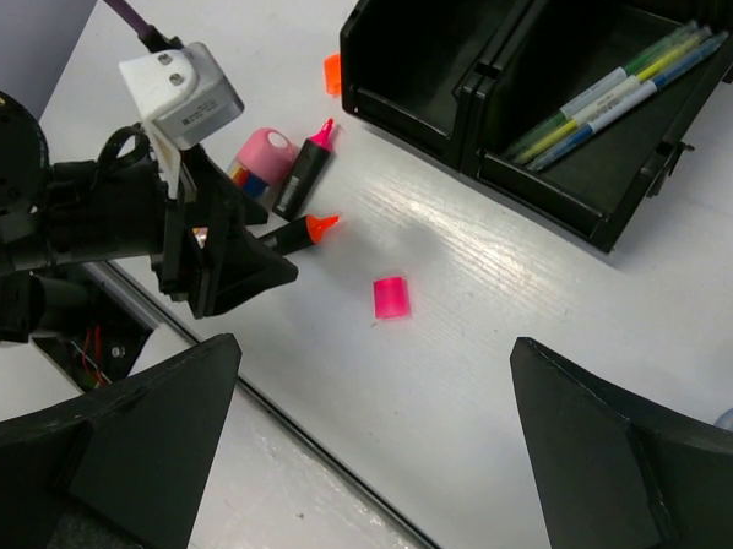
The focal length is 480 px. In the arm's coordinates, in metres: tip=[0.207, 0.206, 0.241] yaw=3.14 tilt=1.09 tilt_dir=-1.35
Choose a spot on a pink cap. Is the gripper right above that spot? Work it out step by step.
Pink cap: at (390, 297)
Where the gripper would land: (508, 361)
Offset right in the image ≈ -0.089 m
Offset up in the image ≈ 0.052 m
Image right, in the arm's axes = (cos(yaw), sin(yaw)) = (cos(3.14), sin(3.14)) = (-1.000, 0.002)
Image up, in the arm's axes = (-sin(yaw), cos(yaw)) = (-0.002, -1.000)
Move = offset right × image right + offset up × image up = -0.089 × (-1.000, 0.002) + 0.052 × (-0.002, -1.000) = (0.089, -0.052) m
New position = tip + move = (0.207, 0.206) + (0.089, -0.052) = (0.296, 0.154) m
Length of the move = √(0.089² + (-0.052)²) = 0.103 m
Lined up (within 0.02 m)? 0.103 ≥ 0.02, so no
